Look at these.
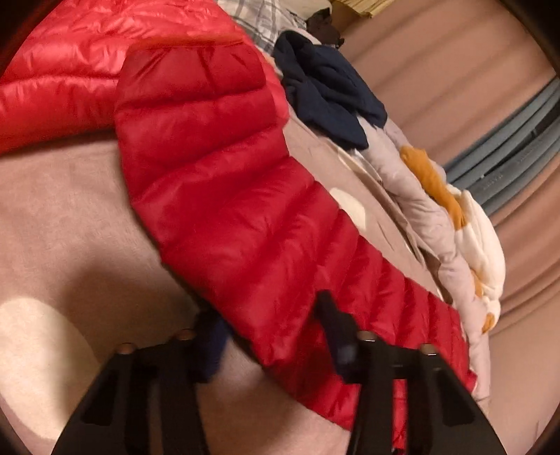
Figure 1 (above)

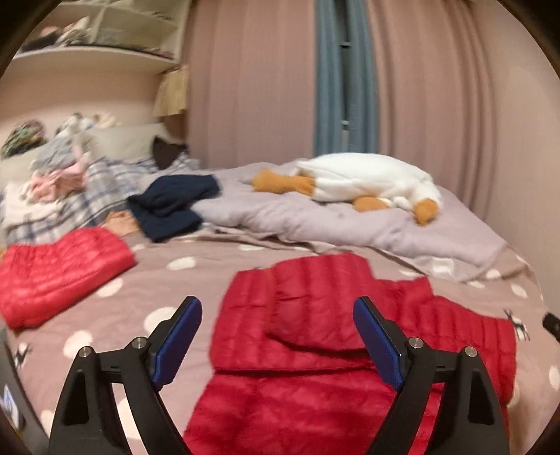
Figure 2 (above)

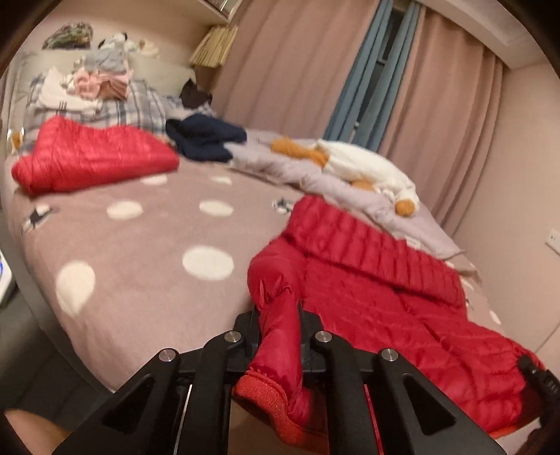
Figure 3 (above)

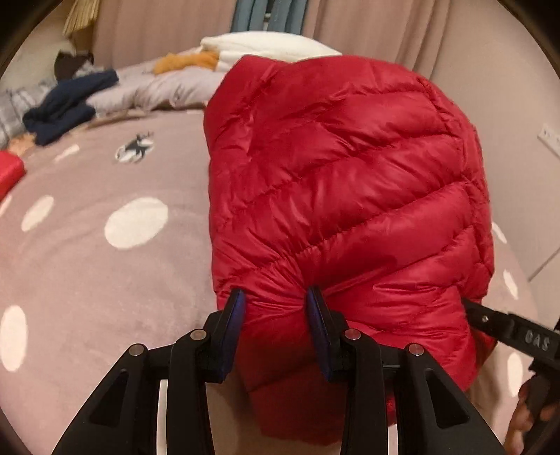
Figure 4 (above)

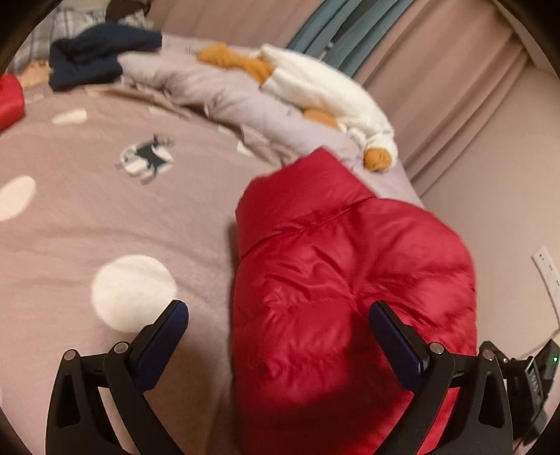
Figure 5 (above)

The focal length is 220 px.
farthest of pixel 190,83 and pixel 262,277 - Pixel 190,83
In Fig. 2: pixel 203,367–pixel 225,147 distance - 55.6in
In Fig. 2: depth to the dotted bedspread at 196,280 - 15.9in
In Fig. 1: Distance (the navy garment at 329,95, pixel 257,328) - 16.1in
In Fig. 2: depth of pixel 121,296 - 13.1in
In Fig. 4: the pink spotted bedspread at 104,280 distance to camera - 4.9in
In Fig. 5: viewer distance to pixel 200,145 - 10.8in
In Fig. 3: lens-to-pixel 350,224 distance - 15.4in
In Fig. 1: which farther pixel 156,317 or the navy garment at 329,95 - The navy garment at 329,95
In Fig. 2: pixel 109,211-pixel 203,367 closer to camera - Pixel 203,367
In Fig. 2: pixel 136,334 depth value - 10.2in
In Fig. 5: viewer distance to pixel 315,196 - 5.6in
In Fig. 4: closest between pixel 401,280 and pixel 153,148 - Pixel 401,280
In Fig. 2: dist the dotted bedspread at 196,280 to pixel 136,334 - 6.7in
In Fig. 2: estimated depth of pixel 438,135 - 35.2in
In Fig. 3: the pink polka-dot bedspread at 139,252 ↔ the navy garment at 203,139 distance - 23.4in
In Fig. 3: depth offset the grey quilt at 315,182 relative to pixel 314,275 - 14.7in
